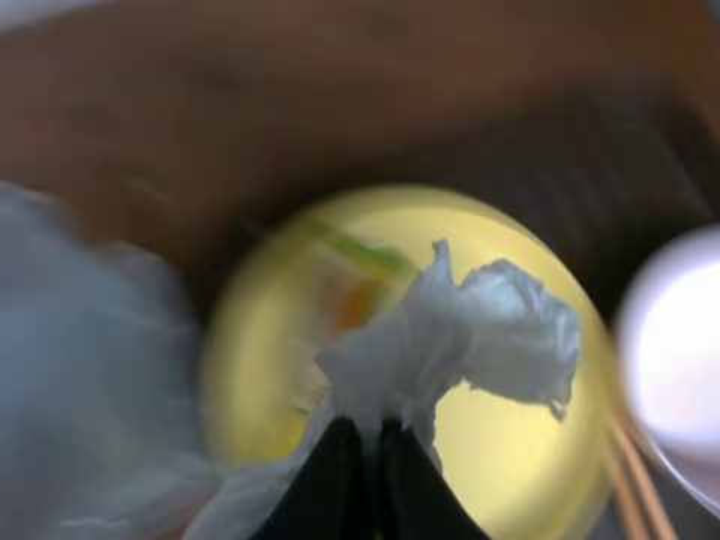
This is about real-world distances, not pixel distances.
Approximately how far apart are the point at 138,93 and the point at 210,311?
155 mm

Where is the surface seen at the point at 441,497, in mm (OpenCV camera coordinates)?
(10, 29, 62)

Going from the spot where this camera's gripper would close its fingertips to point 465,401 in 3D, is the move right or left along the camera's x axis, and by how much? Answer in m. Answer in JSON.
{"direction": "right", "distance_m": 0.053}

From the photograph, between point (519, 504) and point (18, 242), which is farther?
point (18, 242)

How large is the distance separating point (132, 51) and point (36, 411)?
22.9cm

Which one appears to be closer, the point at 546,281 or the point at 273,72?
the point at 546,281

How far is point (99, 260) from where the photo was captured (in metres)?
0.28

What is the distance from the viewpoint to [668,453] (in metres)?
0.23

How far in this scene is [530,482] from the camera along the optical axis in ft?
0.76

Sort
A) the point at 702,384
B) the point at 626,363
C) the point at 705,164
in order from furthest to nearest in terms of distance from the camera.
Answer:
1. the point at 705,164
2. the point at 702,384
3. the point at 626,363

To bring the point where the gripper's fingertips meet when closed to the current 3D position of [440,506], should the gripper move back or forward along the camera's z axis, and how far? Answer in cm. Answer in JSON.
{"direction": "back", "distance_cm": 3.6}

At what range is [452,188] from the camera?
28.0 cm

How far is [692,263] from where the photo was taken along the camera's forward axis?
21.1 centimetres

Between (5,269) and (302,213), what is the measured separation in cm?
17.5

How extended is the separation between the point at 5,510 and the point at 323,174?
0.24 m

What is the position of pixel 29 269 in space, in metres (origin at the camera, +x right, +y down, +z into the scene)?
(-0.190, 0.000, 0.279)

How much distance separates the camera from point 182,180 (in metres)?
0.29

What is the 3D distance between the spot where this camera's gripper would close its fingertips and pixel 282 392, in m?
0.16

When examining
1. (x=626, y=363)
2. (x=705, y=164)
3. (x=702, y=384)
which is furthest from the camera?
(x=705, y=164)

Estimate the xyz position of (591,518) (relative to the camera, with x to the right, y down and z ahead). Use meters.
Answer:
(0.110, 0.118, 0.228)

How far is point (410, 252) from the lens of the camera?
0.864 ft

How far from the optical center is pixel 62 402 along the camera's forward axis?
0.822 ft

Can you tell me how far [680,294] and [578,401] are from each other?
6.8 centimetres

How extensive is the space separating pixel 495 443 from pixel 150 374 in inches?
7.03

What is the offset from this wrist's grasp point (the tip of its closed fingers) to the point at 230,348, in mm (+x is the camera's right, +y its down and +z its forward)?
(-62, 4, 141)

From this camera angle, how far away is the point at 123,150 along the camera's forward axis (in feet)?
0.98

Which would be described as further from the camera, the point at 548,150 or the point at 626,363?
the point at 548,150
